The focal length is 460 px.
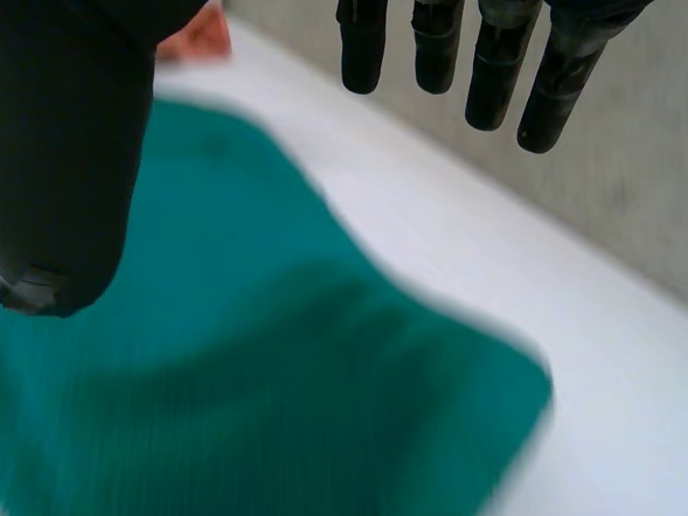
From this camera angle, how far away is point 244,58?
2.130 ft

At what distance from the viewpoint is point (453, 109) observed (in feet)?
2.20

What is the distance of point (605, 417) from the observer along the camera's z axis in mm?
285

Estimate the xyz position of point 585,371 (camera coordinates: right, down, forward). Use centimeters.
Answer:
(16.9, 8.0, 32.0)

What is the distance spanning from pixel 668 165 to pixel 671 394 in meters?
0.31

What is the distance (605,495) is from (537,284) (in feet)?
0.68

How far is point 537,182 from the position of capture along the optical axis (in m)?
0.62

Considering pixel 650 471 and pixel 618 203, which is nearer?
pixel 650 471

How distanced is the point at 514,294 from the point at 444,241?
2.88 inches

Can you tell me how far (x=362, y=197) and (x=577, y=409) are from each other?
0.23 metres

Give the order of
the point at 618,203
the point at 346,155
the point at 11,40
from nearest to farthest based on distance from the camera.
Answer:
the point at 11,40 → the point at 346,155 → the point at 618,203

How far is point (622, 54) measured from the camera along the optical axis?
53.6 cm

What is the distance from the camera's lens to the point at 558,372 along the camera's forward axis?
1.004 ft

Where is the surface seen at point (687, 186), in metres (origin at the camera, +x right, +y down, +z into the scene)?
(0.398, -0.083, 0.527)

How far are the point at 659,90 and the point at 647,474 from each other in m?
0.45

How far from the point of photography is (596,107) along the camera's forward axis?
56.4 centimetres

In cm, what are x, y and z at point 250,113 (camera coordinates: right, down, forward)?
(-9.5, -14.7, 46.6)

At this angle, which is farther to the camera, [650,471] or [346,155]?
[346,155]

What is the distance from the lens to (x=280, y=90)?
1.912ft

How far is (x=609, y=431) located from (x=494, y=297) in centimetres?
11.7

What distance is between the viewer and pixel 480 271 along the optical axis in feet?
1.26

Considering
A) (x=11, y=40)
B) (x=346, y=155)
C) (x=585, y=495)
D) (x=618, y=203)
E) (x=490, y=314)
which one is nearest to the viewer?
(x=11, y=40)

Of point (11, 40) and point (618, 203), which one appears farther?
point (618, 203)
